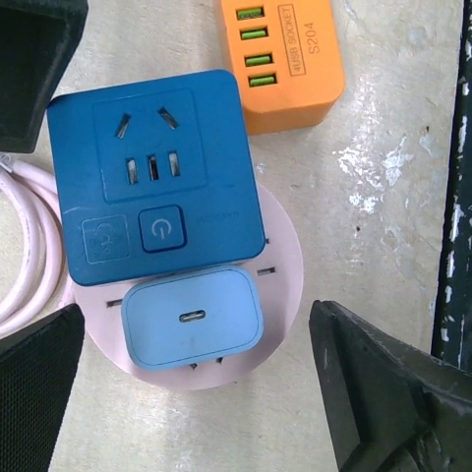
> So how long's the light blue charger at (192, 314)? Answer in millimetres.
41 millimetres, roughly.
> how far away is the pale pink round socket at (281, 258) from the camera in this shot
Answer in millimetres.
Its depth is about 183 millimetres.
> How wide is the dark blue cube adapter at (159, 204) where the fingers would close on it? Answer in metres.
Around 0.058 metres, I'd say.
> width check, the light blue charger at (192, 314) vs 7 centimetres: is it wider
no
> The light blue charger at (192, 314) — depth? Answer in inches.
Around 5.1 inches.
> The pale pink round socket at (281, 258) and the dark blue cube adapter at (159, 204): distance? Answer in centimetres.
Best guess: 7.5 centimetres.
